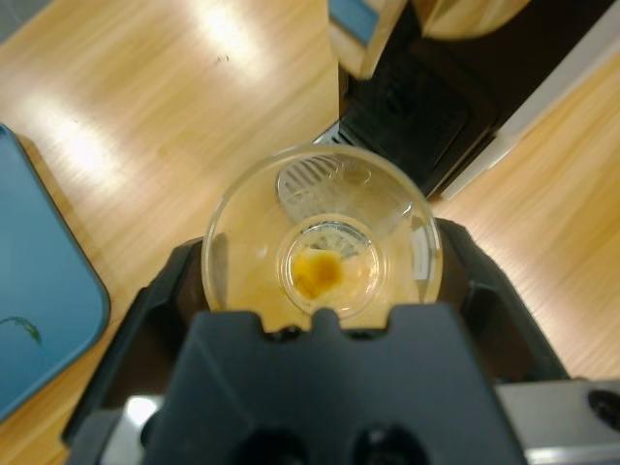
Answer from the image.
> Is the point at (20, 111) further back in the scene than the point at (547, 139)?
Yes
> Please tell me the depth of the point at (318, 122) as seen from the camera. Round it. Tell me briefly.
Roughly 24 cm from the viewpoint.
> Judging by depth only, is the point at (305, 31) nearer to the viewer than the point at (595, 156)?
No
